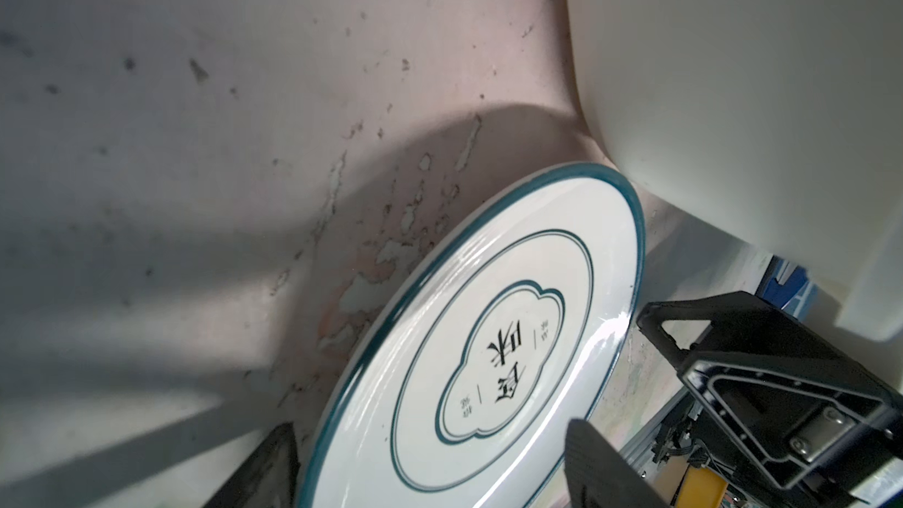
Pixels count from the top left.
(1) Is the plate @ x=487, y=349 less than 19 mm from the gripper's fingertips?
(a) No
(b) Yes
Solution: a
